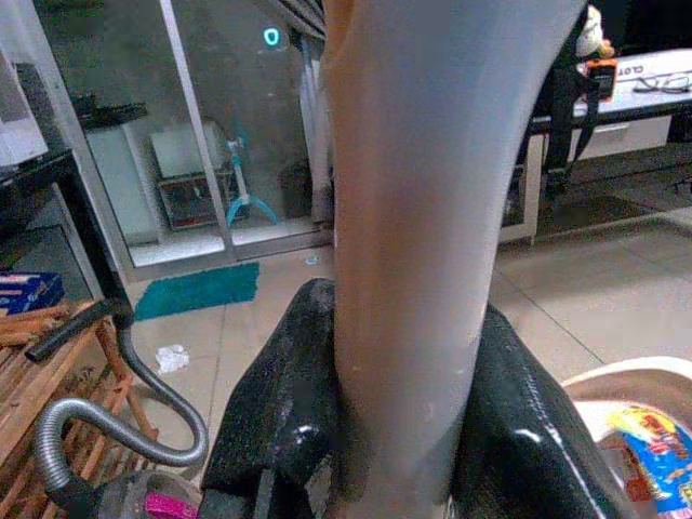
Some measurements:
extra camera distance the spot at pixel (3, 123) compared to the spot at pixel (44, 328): 29.6 cm
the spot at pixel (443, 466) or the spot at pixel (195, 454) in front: the spot at pixel (443, 466)
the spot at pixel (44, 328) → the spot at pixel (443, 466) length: 93.4 cm
